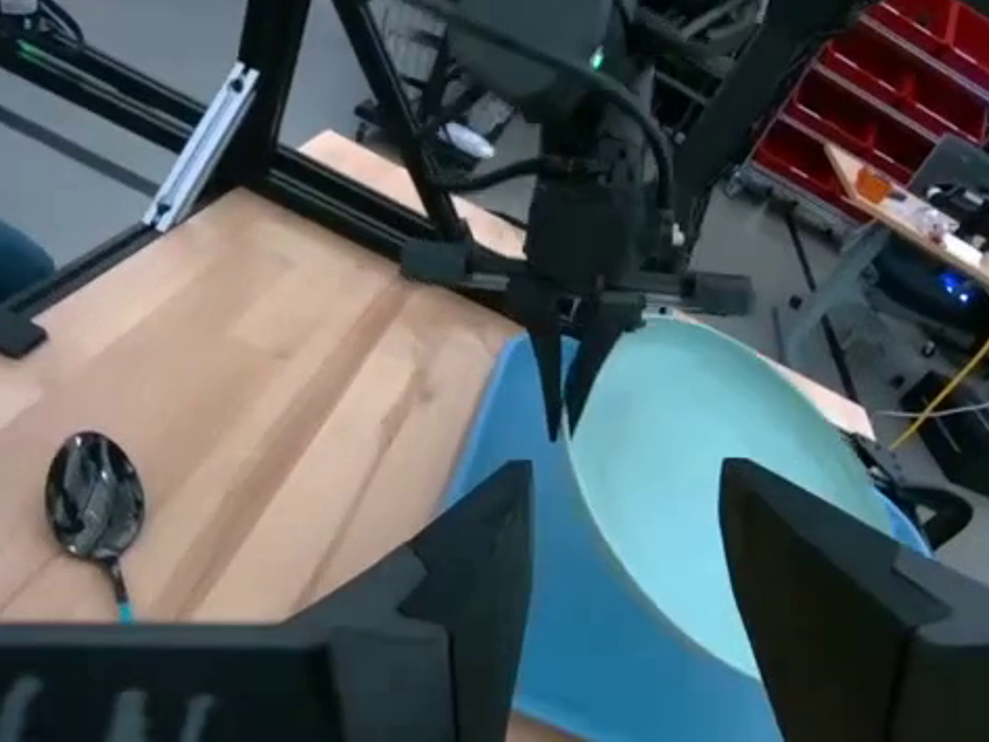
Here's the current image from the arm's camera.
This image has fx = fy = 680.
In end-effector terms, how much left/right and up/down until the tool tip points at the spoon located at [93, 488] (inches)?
Shift 9.0 inches to the left and 4.2 inches down.
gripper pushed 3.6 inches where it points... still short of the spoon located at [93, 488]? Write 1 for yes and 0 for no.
1
